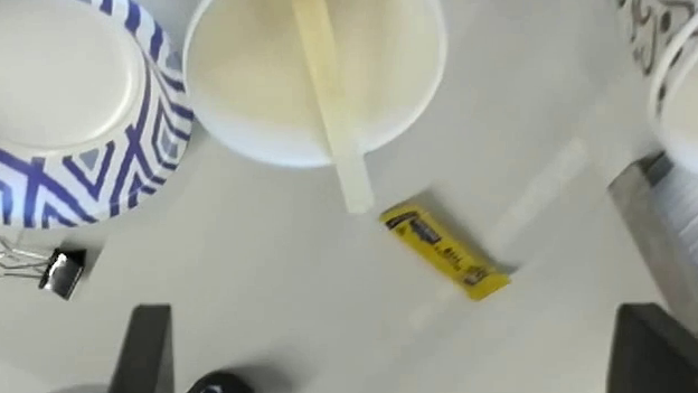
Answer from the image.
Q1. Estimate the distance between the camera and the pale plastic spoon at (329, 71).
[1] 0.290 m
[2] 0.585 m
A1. [1] 0.290 m

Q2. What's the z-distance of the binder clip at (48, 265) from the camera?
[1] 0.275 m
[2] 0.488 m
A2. [2] 0.488 m

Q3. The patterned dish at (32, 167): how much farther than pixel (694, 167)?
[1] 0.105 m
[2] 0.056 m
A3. [1] 0.105 m

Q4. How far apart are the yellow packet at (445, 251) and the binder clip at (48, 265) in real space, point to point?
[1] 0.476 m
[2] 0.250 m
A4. [2] 0.250 m

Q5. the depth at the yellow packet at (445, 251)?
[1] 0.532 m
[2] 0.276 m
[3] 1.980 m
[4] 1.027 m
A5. [1] 0.532 m

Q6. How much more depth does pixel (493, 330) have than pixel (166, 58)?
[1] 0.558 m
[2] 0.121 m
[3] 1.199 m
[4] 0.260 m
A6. [4] 0.260 m

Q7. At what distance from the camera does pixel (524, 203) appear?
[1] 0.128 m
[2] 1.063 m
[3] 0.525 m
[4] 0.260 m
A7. [3] 0.525 m

